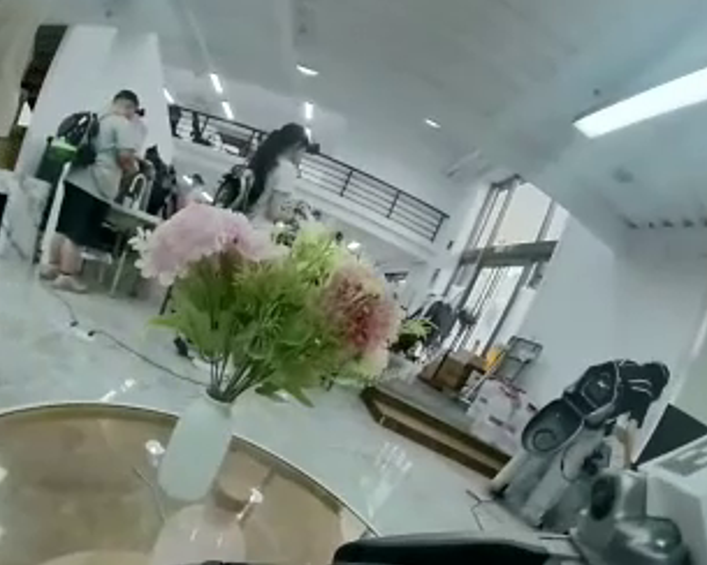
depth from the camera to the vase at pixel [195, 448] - 28 cm
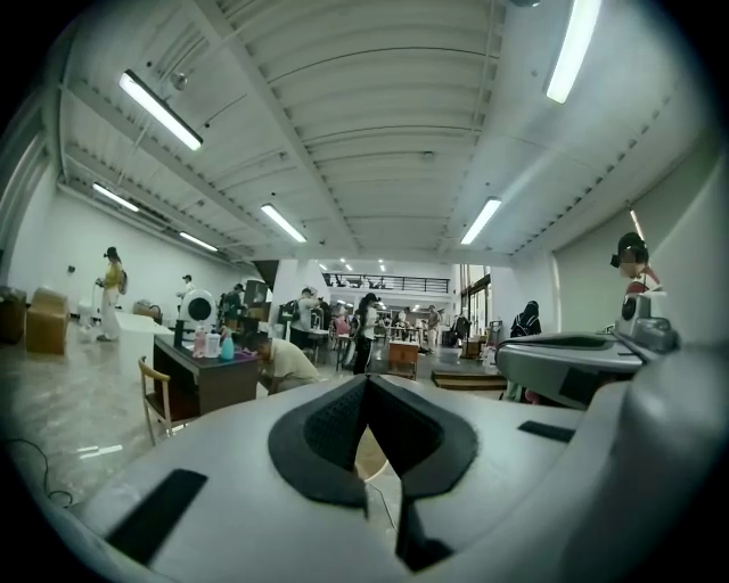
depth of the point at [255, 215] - 285 cm
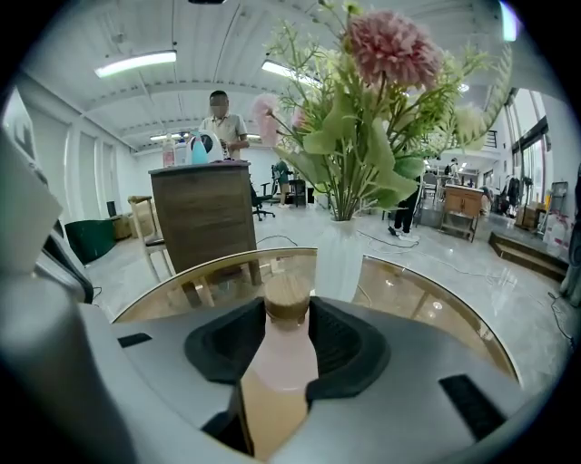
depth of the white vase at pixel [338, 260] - 15 cm
